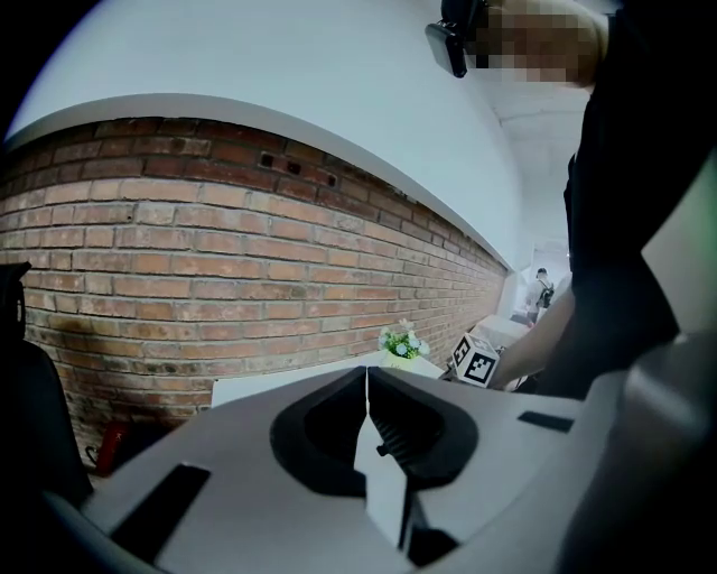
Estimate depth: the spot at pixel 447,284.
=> It's about 101.6 centimeters away.
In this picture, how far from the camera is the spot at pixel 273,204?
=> Around 39.7 centimeters.
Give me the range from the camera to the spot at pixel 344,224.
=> It's 52.9 centimeters away.
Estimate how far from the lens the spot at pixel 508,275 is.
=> It's roughly 218.3 centimeters from the lens.
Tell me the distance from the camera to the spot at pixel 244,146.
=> It's 30.8 centimeters away.
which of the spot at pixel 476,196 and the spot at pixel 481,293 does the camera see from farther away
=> I'd go with the spot at pixel 481,293.
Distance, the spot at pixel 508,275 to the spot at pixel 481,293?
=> That's roughly 131.8 centimeters.
